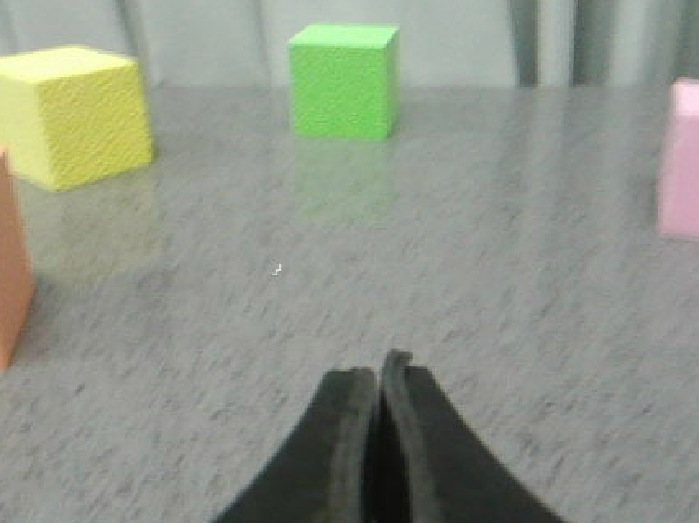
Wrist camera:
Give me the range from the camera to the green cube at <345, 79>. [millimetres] 490 mm
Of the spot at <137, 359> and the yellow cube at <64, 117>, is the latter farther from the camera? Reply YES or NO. YES
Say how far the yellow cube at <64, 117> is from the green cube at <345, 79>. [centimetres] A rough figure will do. 16 cm
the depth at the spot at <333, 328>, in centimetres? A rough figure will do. 30 cm
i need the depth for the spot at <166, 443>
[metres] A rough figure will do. 0.25 m
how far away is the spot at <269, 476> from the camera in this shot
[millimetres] 88 mm
